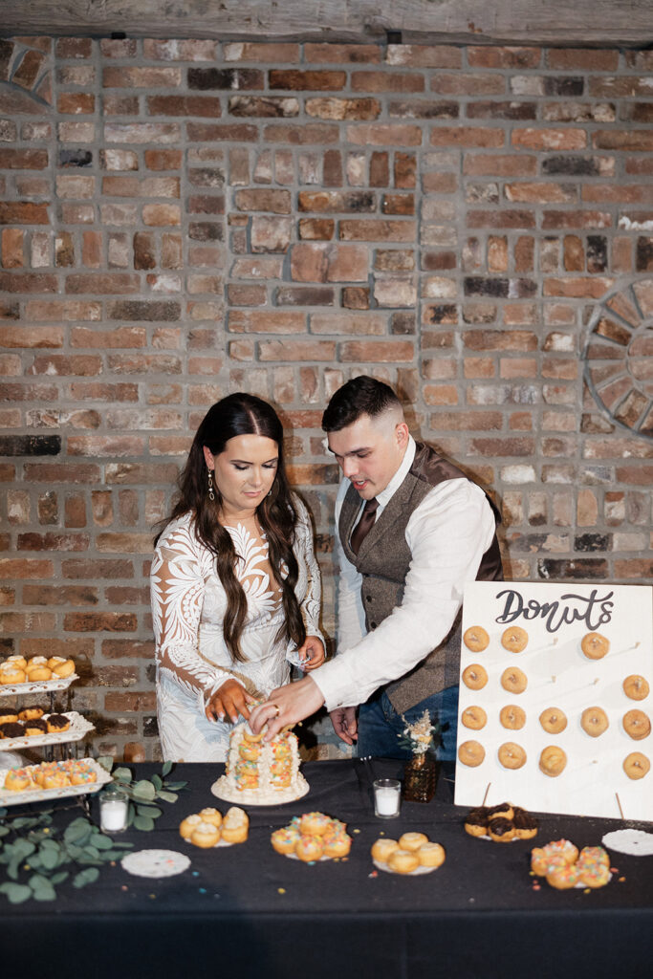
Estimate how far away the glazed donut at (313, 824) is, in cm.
150.1
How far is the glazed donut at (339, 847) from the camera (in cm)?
146.6
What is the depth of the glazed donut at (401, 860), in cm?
140.9
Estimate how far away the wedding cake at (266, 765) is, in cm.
168.4
